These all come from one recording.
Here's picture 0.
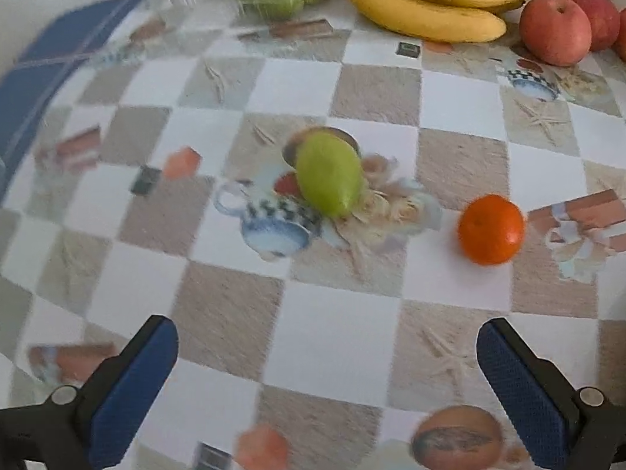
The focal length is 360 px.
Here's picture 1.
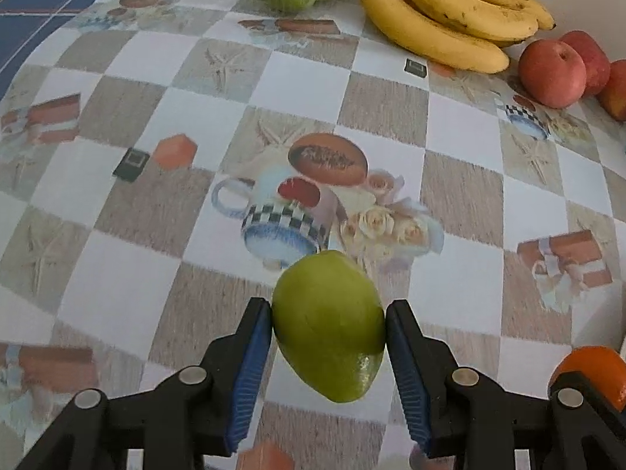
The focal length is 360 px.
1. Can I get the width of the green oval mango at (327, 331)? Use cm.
4 centimeters
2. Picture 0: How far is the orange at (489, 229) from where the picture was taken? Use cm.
18 centimeters
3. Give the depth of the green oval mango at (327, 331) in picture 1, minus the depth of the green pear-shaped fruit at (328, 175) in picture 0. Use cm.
-9 centimeters
